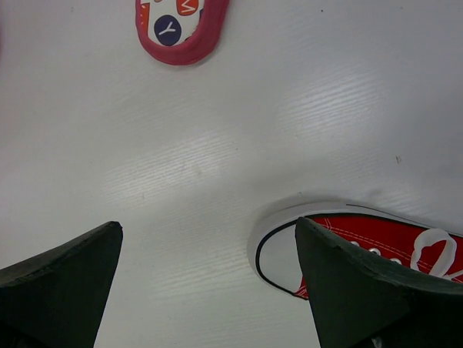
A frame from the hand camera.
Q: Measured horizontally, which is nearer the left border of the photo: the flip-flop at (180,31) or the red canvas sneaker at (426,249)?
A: the flip-flop
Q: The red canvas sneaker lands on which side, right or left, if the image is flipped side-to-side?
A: left
